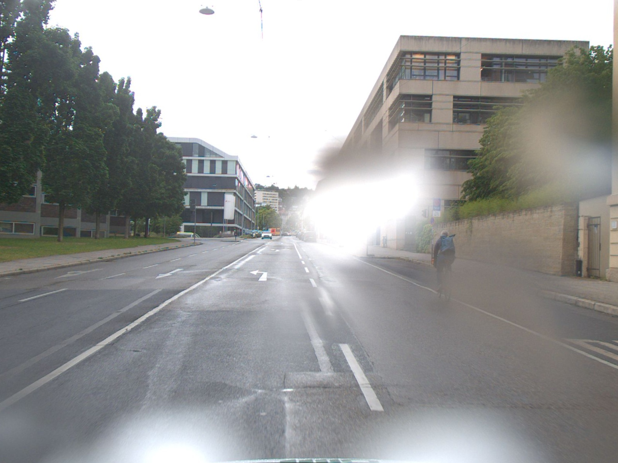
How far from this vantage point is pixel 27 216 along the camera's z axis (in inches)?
1919

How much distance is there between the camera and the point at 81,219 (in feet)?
196

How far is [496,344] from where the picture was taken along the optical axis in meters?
8.85

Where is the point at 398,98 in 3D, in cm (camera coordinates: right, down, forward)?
(800, -1140, 5622)

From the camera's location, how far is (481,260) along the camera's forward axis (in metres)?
32.5

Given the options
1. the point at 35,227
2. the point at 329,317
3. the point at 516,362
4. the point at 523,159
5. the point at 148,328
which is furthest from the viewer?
the point at 35,227

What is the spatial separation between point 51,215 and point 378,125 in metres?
34.5

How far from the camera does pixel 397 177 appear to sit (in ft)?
178

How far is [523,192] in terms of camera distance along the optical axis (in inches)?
1286

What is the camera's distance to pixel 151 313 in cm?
1110

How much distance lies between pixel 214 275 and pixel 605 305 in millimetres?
11652

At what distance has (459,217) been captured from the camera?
38598 mm

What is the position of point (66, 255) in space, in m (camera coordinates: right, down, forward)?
(-12.40, 1.15, 31.64)

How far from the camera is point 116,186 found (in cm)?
5391

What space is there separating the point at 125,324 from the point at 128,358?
2769 millimetres

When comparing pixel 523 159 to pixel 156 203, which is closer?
pixel 523 159

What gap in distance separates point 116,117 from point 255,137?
442 inches

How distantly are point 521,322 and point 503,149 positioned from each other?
26284 mm

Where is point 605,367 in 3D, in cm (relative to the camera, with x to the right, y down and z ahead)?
(356, 155, 756)

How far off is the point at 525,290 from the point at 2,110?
29273 mm

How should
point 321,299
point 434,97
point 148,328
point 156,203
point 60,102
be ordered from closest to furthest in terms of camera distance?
point 148,328, point 321,299, point 60,102, point 434,97, point 156,203

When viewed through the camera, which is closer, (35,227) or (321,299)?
(321,299)

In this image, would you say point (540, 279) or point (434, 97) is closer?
point (540, 279)
